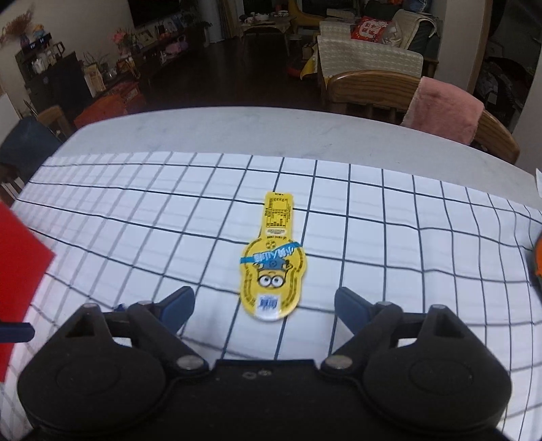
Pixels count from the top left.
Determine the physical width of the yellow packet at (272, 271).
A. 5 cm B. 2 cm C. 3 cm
A. 5 cm
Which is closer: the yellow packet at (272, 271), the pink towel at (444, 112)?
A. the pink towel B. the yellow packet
B. the yellow packet
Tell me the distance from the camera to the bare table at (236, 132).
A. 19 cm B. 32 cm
B. 32 cm
